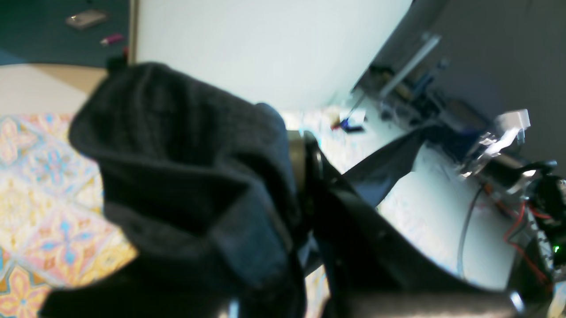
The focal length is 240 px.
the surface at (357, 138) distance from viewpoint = 919 mm
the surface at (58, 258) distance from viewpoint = 304 mm
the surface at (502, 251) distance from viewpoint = 874 mm
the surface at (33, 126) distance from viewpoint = 399 mm
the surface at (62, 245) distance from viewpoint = 315 mm
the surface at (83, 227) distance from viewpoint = 339 mm
